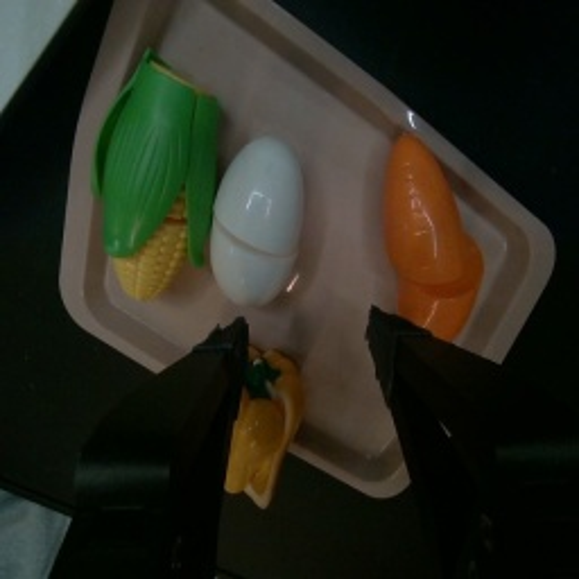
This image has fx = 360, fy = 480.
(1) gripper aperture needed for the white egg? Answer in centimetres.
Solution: About 3.8 cm.
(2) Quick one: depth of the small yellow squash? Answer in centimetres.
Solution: About 16.1 cm.
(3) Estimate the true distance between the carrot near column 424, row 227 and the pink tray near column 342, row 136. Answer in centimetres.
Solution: About 4.9 cm.
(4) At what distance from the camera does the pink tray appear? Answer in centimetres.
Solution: About 16.6 cm.
